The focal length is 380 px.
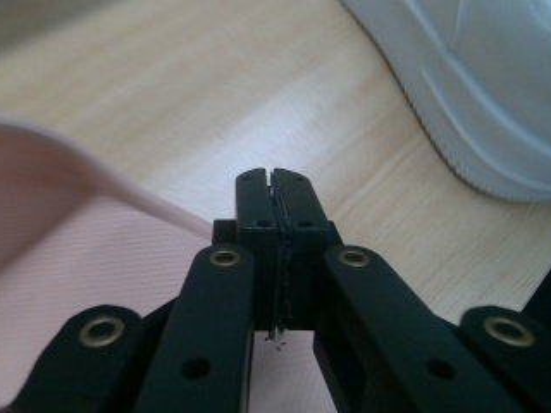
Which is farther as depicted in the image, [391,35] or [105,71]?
[391,35]

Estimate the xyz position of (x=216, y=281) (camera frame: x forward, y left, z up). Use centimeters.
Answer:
(6.7, 1.1, -1.4)

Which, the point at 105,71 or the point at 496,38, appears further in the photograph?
the point at 105,71

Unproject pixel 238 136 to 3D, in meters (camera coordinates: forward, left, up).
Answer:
(0.182, 0.019, 0.034)

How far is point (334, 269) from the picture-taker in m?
0.072

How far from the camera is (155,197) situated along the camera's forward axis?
161 mm

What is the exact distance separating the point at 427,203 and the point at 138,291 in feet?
0.460

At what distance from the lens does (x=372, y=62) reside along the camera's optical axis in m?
0.221

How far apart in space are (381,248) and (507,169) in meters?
0.068

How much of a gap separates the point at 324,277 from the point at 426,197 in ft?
0.438

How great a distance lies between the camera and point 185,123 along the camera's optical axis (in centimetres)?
17.9

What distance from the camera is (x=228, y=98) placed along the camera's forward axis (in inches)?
7.49

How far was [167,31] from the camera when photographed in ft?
0.656

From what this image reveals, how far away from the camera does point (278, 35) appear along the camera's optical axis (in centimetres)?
21.5

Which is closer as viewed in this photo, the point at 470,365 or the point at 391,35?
the point at 470,365

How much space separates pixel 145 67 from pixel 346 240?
0.435 feet

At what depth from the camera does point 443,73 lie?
0.186 meters

